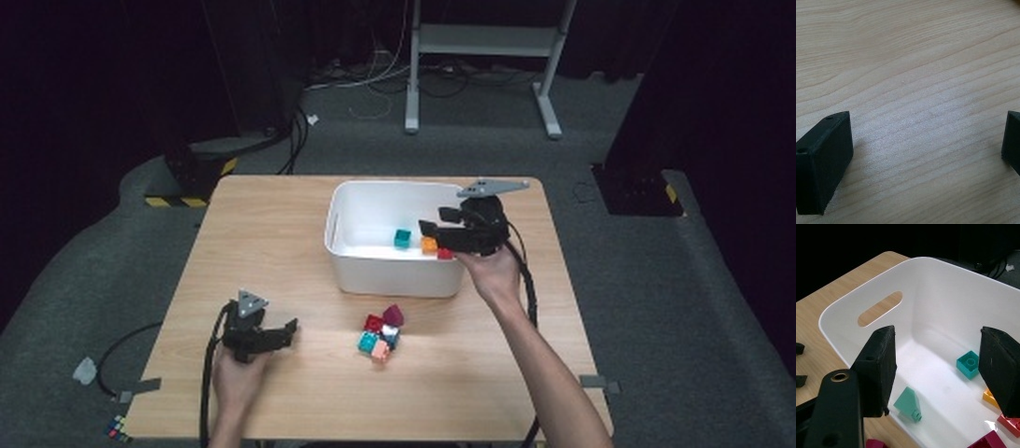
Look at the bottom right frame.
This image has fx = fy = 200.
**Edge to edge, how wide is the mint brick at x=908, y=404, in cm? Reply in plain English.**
The real width of the mint brick at x=908, y=404 is roughly 3.9 cm.

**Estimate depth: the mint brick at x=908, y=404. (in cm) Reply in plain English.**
From where the picture was taken, the mint brick at x=908, y=404 is about 28.7 cm away.

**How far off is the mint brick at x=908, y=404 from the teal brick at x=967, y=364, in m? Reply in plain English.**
The teal brick at x=967, y=364 and the mint brick at x=908, y=404 are 0.104 m apart.

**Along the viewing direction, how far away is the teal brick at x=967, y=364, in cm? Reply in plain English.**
The camera sees the teal brick at x=967, y=364 at a depth of 30.4 cm.

